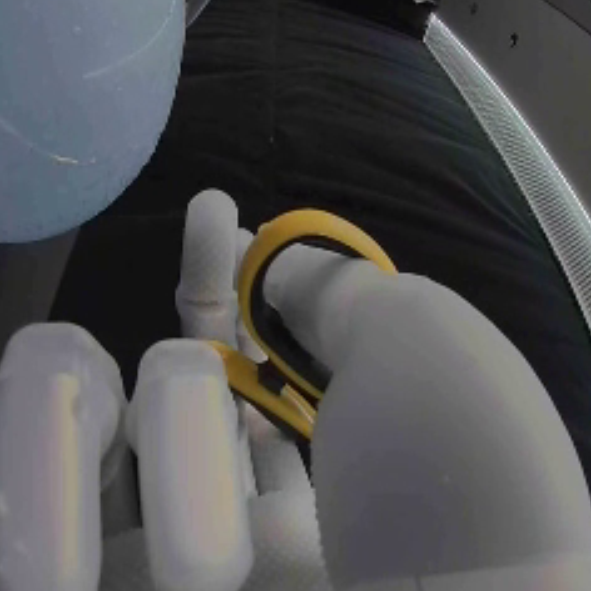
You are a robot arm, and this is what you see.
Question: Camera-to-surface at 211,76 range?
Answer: roughly 127.0 centimeters

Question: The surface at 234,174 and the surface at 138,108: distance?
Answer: roughly 85.9 centimeters

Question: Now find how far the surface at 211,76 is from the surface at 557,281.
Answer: roughly 164.0 centimeters

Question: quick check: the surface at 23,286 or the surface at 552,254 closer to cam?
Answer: the surface at 23,286

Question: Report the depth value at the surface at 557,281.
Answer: roughly 122.2 centimeters

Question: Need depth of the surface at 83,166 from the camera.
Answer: roughly 12.9 centimeters

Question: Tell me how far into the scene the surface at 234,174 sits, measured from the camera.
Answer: roughly 96.2 centimeters

